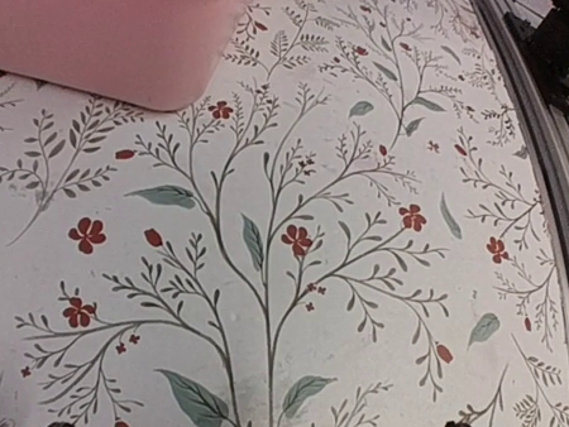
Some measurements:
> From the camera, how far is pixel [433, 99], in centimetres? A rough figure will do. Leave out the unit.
31
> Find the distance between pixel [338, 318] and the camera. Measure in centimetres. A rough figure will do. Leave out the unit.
19
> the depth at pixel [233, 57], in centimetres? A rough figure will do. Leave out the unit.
27
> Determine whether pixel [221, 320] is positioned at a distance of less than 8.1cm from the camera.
no
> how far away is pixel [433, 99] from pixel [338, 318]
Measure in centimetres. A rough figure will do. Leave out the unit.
20
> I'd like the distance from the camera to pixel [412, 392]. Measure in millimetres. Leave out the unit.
178
